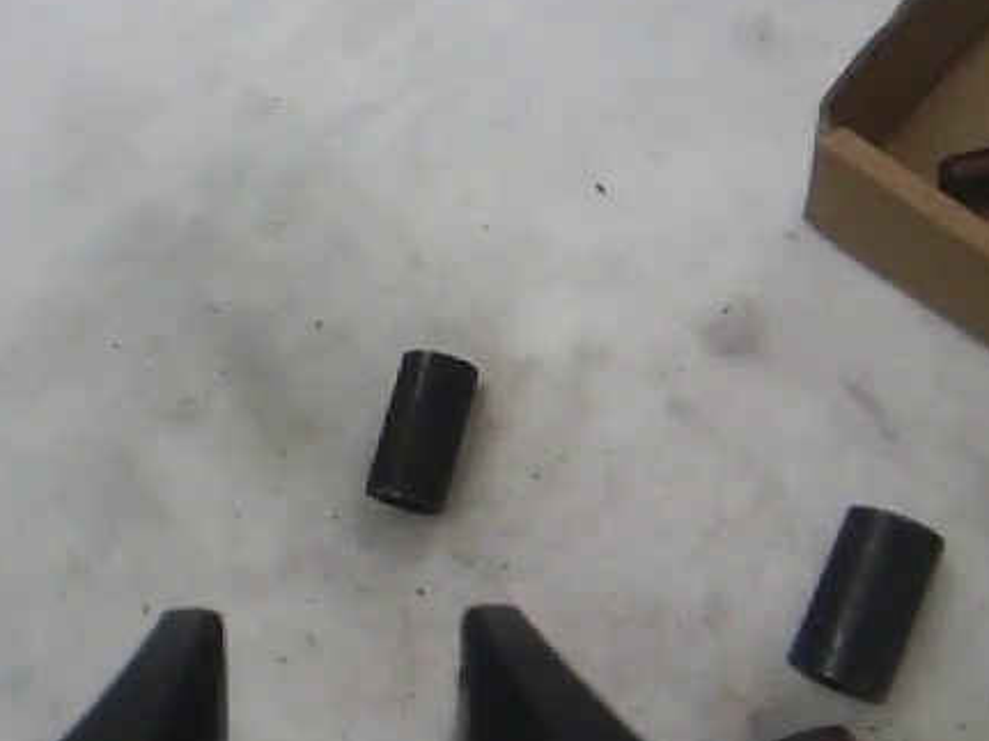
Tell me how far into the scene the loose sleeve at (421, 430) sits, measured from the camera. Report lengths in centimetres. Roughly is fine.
The z-distance from the camera to the loose sleeve at (421, 430) is 24 cm.
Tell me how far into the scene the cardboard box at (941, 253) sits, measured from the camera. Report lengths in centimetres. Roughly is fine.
The z-distance from the camera to the cardboard box at (941, 253) is 22 cm.
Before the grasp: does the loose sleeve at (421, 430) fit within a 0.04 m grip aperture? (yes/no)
yes
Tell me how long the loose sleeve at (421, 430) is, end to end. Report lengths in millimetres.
Along its longest axis, the loose sleeve at (421, 430) measures 35 mm.
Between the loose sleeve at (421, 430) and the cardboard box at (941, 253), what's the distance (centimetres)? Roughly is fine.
As the crow flies, the loose sleeve at (421, 430) to the cardboard box at (941, 253) is 11 cm.
